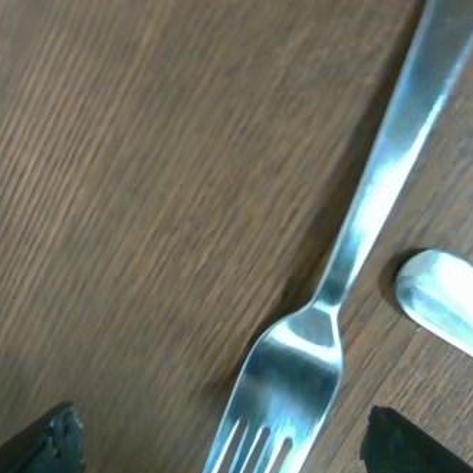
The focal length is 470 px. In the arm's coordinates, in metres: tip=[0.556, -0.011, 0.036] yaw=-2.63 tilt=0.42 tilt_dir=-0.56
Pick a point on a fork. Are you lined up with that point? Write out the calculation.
Fork: at (285, 393)
Spot straight below the gripper: (249, 371)
Offset right in the picture ≈ 0.010 m
Offset up in the picture ≈ -0.006 m
Picture right, in the arm's axes = (cos(yaw), sin(yaw)) = (cos(-2.63), sin(-2.63)) = (-0.872, -0.490)
Picture up, in the arm's axes = (-sin(yaw), cos(yaw)) = (0.490, -0.872)
Move = offset right · picture right + offset up · picture up = 0.010 · (-0.872, -0.490) + (-0.006) · (0.490, -0.872) = (-0.012, 0.000) m
Goal = tip + move = (0.556, -0.011) + (-0.012, 0.000) = (0.544, -0.011) m
Length of the move = √((-0.012)² + 0.000²) = 0.012 m
Lined up (within 0.02 m)? 0.012 < 0.02, so yes
